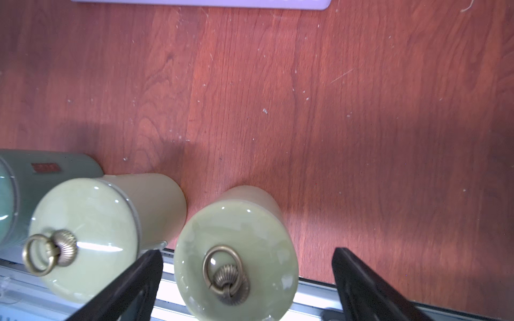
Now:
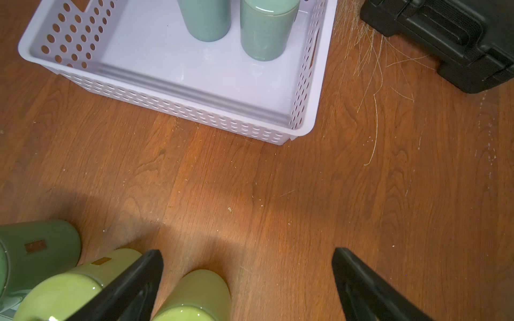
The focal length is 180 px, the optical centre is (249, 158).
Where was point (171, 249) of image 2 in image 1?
[202, 169]
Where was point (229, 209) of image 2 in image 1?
[264, 110]
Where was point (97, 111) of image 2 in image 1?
[86, 24]
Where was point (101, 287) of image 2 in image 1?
[118, 192]
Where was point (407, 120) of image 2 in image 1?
out of view
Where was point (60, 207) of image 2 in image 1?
[75, 141]
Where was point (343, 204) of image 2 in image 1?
[428, 75]
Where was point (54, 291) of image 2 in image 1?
[63, 198]
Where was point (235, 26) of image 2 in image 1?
out of view
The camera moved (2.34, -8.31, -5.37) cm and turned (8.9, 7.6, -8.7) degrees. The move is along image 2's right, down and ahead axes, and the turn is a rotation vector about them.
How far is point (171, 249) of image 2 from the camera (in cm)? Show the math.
In image 1: (202, 169)
Lens distortion: small, but non-square pixels can throw off triangulation
Depth by eye ≈ 24.2 cm
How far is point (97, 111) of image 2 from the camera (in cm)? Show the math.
In image 1: (86, 24)
Lens distortion: small, but non-square pixels can throw off triangulation
Depth by eye ≈ 26.9 cm
